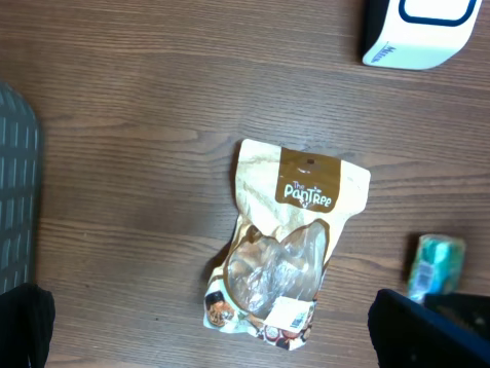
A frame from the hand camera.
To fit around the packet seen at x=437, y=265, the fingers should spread 5 centimeters.
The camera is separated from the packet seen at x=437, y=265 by 37 centimeters.
